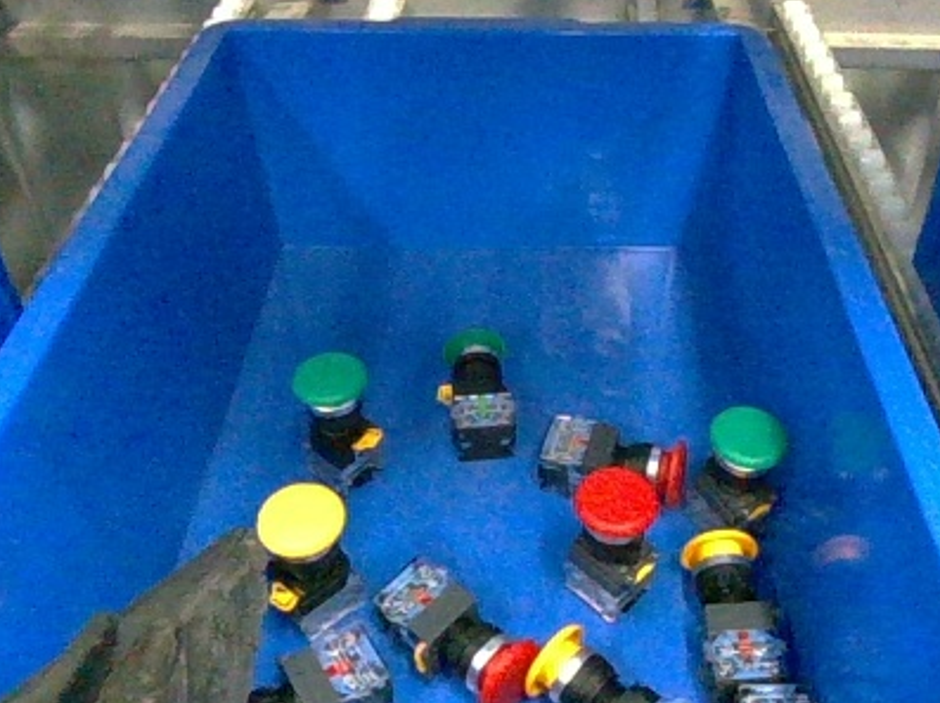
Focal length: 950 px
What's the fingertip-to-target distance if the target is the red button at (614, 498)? The fingertips are 35 cm from the red button at (614, 498).
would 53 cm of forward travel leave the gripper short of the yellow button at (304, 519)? No
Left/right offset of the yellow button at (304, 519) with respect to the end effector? 12 cm to the left, roughly.
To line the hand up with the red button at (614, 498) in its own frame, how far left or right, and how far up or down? The in-plane displacement from the gripper axis to the red button at (614, 498) amounts to 2 cm to the right and 21 cm down.
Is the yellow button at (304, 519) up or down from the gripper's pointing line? In gripper coordinates, pointing straight at the yellow button at (304, 519) requires the gripper to move down.
